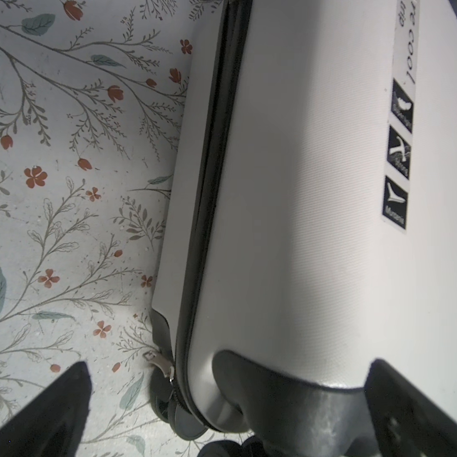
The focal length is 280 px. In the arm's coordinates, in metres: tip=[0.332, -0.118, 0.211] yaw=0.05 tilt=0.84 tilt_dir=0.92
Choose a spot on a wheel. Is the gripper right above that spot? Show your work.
Wheel: at (184, 425)
Where the gripper would land: (96, 304)
Error right in the picture ≈ 0.071 m
Error up in the picture ≈ -0.101 m
Picture right, in the arm's axes = (cos(yaw), sin(yaw)) = (cos(0.05), sin(0.05)) = (0.999, 0.050)
Picture up, in the arm's axes = (-sin(yaw), cos(yaw)) = (-0.050, 0.999)
Move = error right × picture right + error up × picture up = 0.071 × (0.999, 0.050) + (-0.101) × (-0.050, 0.999) = (0.076, -0.097) m
Goal = tip + move = (0.332, -0.118) + (0.076, -0.097) = (0.408, -0.215) m
Distance to move = √(0.076² + (-0.097)²) = 0.123 m
Lined up (within 0.02 m)? 0.123 ≥ 0.02, so no
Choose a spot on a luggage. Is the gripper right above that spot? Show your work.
Luggage: at (329, 253)
Where the gripper would land: (96, 304)
Error right in the picture ≈ 0.048 m
Error up in the picture ≈ 0.039 m
Picture right, in the arm's axes = (cos(yaw), sin(yaw)) = (cos(0.05), sin(0.05)) = (0.999, 0.050)
Picture up, in the arm's axes = (-sin(yaw), cos(yaw)) = (-0.050, 0.999)
Move = error right × picture right + error up × picture up = 0.048 × (0.999, 0.050) + 0.039 × (-0.050, 0.999) = (0.046, 0.041) m
Goal = tip + move = (0.332, -0.118) + (0.046, 0.041) = (0.378, -0.077) m
Distance to move = √(0.046² + 0.041²) = 0.062 m
Lined up (within 0.02 m)? 0.062 ≥ 0.02, so no
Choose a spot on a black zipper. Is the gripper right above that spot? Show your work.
Black zipper: at (234, 24)
Where the gripper would land: (96, 304)
Error right in the picture ≈ 0.041 m
Error up in the picture ≈ 0.176 m
Picture right, in the arm's axes = (cos(yaw), sin(yaw)) = (cos(0.05), sin(0.05)) = (0.999, 0.050)
Picture up, in the arm's axes = (-sin(yaw), cos(yaw)) = (-0.050, 0.999)
Move = error right × picture right + error up × picture up = 0.041 × (0.999, 0.050) + 0.176 × (-0.050, 0.999) = (0.032, 0.178) m
Goal = tip + move = (0.332, -0.118) + (0.032, 0.178) = (0.364, 0.060) m
Distance to move = √(0.032² + 0.178²) = 0.181 m
Lined up (within 0.02 m)? 0.181 ≥ 0.02, so no
